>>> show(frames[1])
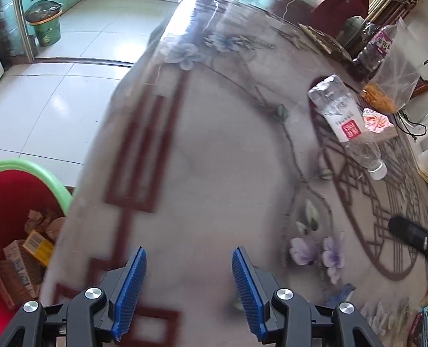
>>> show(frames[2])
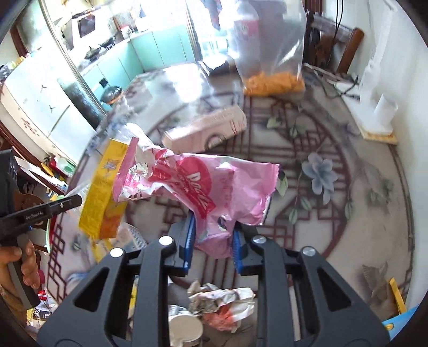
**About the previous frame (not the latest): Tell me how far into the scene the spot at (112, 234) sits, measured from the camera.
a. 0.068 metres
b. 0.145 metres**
b

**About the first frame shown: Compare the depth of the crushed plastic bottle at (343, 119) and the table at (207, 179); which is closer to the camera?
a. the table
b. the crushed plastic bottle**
a

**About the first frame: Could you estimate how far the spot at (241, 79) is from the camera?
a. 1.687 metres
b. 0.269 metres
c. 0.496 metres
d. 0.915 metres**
b

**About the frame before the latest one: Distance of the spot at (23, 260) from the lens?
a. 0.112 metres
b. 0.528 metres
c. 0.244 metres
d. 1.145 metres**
c

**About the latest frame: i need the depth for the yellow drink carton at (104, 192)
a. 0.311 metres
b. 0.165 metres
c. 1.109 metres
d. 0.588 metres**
b

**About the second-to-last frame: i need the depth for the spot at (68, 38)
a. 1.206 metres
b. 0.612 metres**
a

